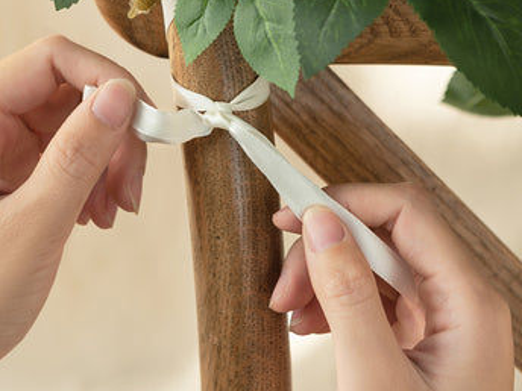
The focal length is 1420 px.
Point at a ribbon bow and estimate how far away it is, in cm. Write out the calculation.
Pixel: (267, 164)
Edge pixels: (85, 94), (413, 279)
Size in the image = √((413 - 85)² + (279 - 94)²) = 377 px
Real size ≈ 13.9 cm
Depth = focal length × real size / size in the image = 1420 × 13.9 / 377 = 52.4 cm
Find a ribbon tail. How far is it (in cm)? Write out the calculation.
Pixel: (314, 196)
Edge pixels: (229, 126), (416, 291)
Size in the image = √((416 - 229)² + (291 - 126)²) = 249 px
Real size ≈ 9.1 cm
Depth = focal length × real size / size in the image = 1420 × 9.1 / 249 = 51.9 cm
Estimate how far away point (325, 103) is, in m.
0.619
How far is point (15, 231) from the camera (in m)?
0.542
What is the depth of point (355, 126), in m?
0.622
